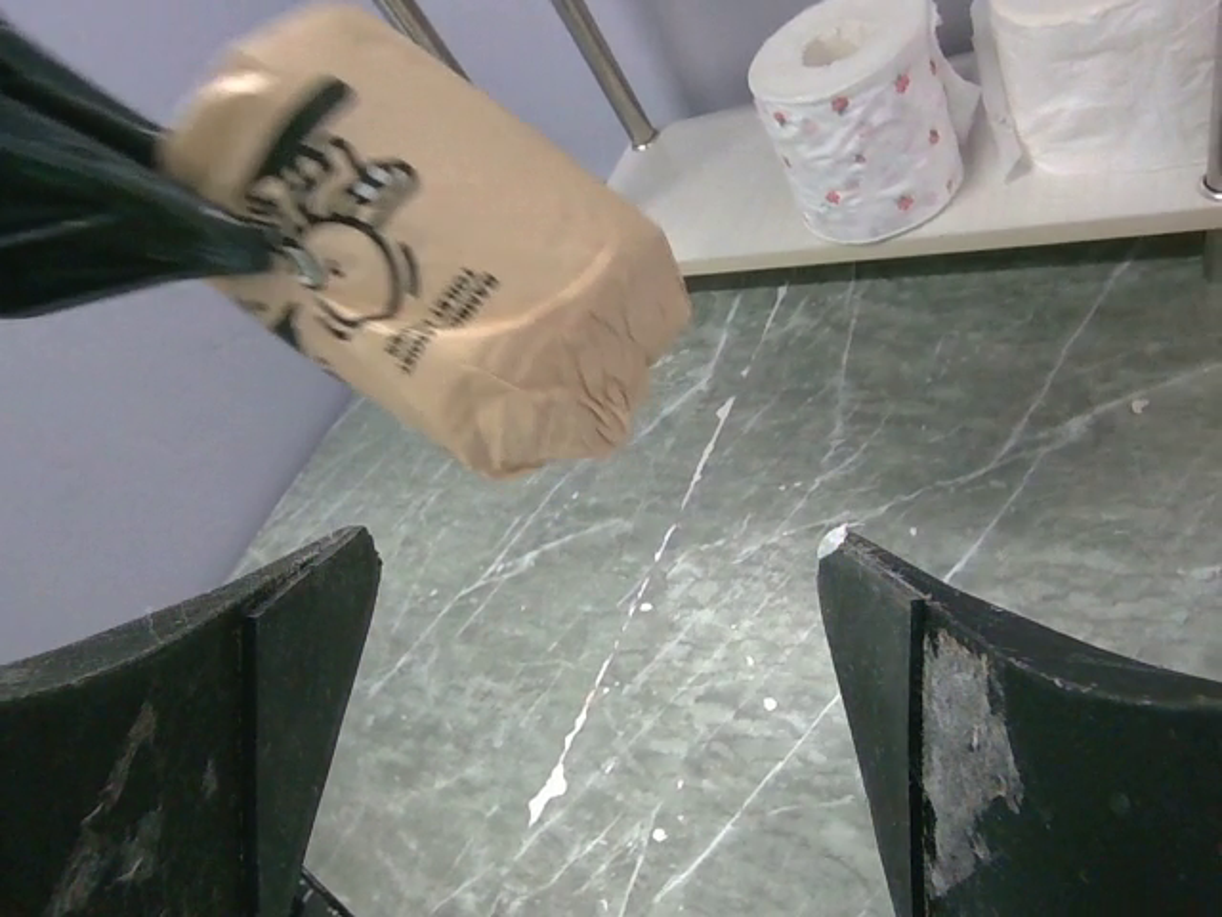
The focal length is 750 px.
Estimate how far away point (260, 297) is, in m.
0.231
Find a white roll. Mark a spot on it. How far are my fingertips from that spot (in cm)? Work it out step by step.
Where the fingertips would meet: at (609, 538), depth ≈ 14.9 cm
White roll: at (863, 106), depth ≈ 42.3 cm
Forward = object depth - fingertip depth = 42.3 - 14.9 = 27.4 cm
Right of the fingertips ≈ 13.9 cm
Down from the fingertips ≈ -21.4 cm
Total distance = √(forward² + right² + down²) = √(27.4² + 13.9² + (-21.4)²) = 37.4 cm
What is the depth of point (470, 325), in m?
0.208
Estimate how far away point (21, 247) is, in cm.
20.2
